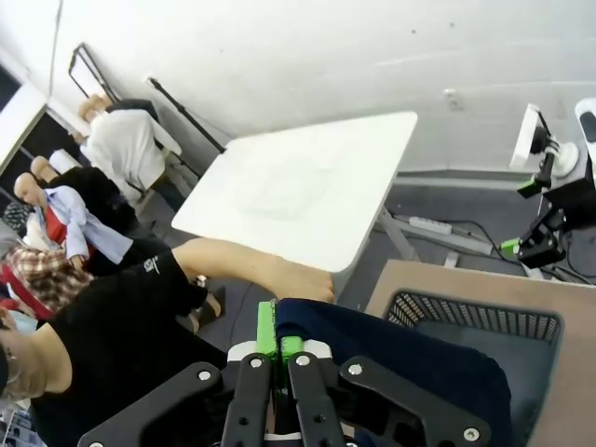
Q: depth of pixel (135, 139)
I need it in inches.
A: Approximately 99.9 in
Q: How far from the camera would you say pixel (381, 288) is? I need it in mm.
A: Approximately 718 mm
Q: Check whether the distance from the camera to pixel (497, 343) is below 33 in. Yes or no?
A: Yes
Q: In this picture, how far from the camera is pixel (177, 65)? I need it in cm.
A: Approximately 210.3 cm
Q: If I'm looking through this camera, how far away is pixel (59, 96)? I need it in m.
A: Approximately 4.034 m
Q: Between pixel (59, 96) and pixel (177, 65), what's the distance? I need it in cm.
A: Approximately 348.3 cm
